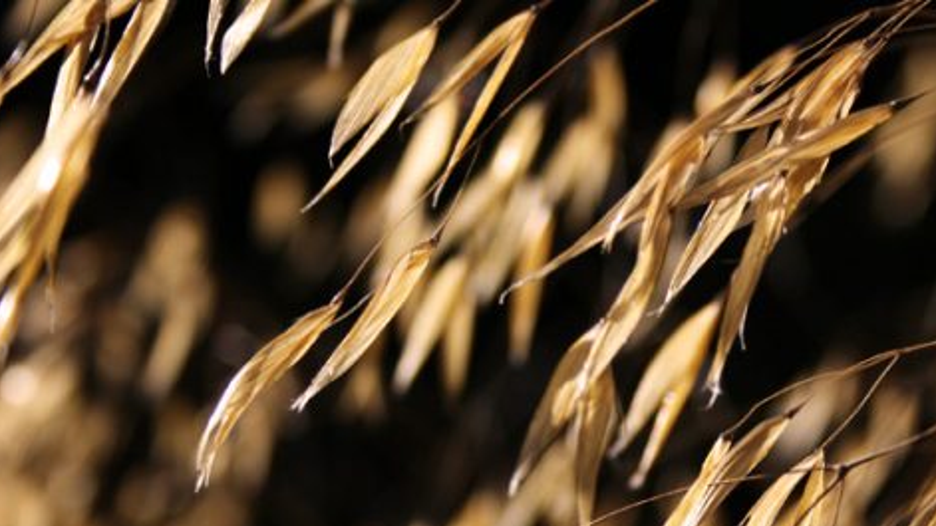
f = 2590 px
Question: Distance of the straw-colored seed at x=591, y=447 relative to the golden spikelet at x=259, y=382 (cm)? Format: JSON
Answer: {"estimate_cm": 4.6}

Question: Find the depth of the straw-colored seed at x=591, y=447. Give it in cm. Format: JSON
Answer: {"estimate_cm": 33.6}

Question: Need depth of the golden spikelet at x=259, y=382 from the camera. Give it in cm. Format: JSON
Answer: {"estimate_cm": 31.7}

Question: Let me know the depth of pixel x=50, y=191. Give it in cm. Format: JSON
Answer: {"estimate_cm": 33.0}

